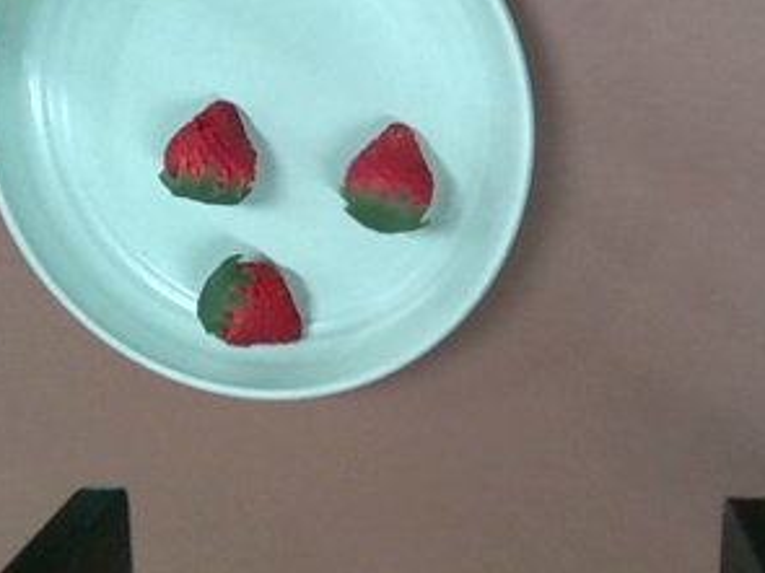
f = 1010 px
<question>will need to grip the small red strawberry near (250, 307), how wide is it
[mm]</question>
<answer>32 mm</answer>
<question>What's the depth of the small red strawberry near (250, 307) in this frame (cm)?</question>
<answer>35.3 cm</answer>
